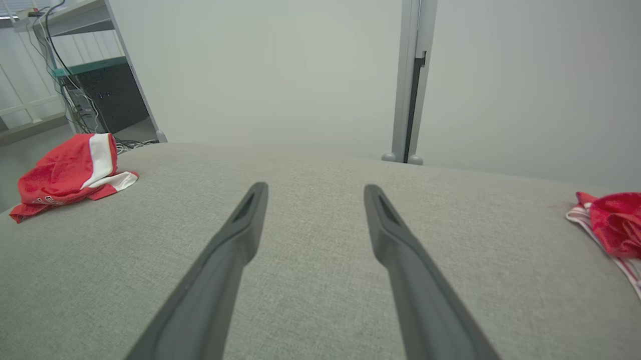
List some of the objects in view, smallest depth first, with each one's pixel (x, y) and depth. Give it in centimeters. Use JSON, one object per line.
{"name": "red and white cloth", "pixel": [84, 165], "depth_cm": 37.8}
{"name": "white partition panel", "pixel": [548, 89], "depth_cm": 48.3}
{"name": "white partition panel", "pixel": [306, 74], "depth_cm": 67.0}

